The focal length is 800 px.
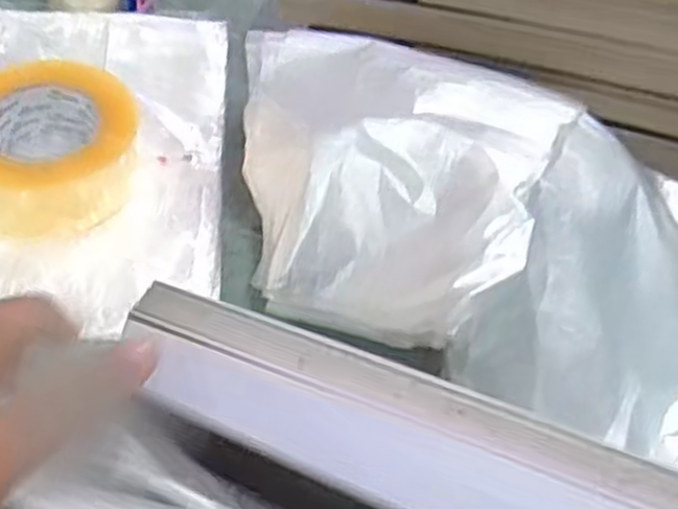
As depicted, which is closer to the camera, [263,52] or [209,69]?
[263,52]

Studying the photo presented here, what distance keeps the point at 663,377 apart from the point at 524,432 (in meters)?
0.231

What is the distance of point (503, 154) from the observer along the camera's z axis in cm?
43.1

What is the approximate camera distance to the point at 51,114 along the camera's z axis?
0.562m

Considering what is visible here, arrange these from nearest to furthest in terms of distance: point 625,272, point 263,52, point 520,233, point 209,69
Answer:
1. point 520,233
2. point 625,272
3. point 263,52
4. point 209,69

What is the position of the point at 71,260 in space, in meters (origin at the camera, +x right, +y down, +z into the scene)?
(-0.175, 0.004, 0.498)

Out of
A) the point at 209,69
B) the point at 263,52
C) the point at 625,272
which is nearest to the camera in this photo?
the point at 625,272

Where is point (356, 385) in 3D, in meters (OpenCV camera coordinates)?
(0.004, 0.046, 0.294)

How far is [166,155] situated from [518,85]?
24.6 cm

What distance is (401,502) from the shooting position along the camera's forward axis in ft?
0.877

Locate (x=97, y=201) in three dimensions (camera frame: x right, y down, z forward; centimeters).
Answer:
(-16.8, -3.7, 53.0)

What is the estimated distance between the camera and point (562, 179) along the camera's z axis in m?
0.443

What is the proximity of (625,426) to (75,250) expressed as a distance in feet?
1.103

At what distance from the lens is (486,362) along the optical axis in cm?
40.3

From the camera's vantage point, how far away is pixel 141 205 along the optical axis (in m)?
0.551

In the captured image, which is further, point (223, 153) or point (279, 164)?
point (223, 153)

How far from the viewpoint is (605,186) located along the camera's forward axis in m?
0.466

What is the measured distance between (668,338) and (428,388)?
24.8 cm

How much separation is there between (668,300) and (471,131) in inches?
6.23

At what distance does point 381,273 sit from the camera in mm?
443

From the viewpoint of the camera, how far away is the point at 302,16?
0.614m

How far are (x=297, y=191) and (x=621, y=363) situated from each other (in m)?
0.197
